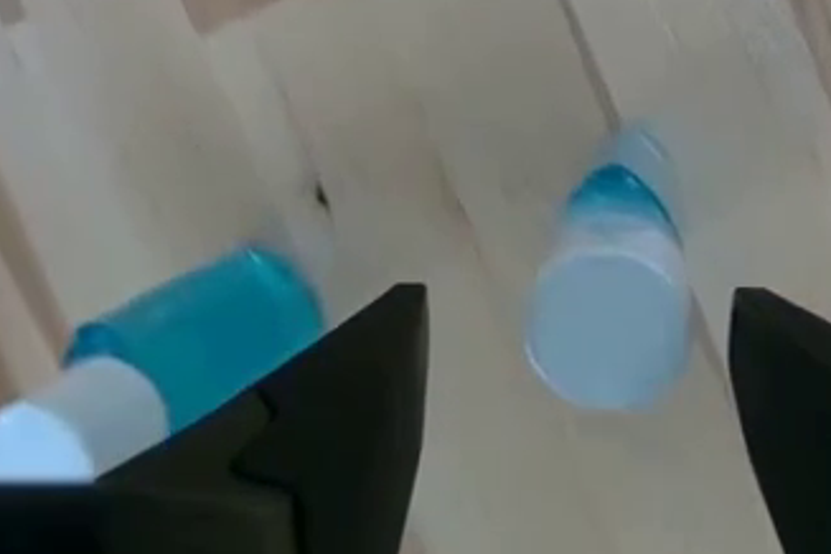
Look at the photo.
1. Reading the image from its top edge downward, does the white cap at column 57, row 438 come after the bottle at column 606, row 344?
Yes.
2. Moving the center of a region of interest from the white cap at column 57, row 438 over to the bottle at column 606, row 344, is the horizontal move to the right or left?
Right.
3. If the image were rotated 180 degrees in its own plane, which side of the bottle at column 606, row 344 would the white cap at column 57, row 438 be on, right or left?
Right.
